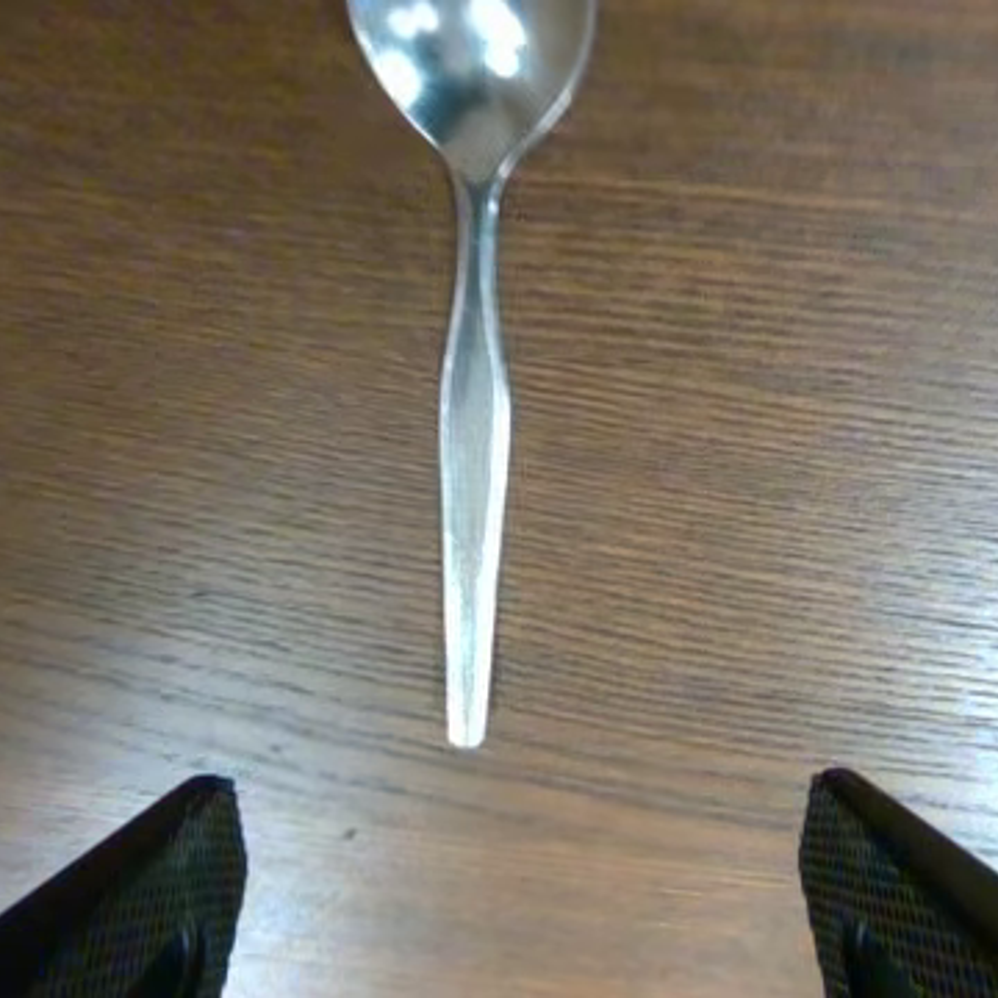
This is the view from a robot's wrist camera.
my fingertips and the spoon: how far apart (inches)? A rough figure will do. ~3 inches
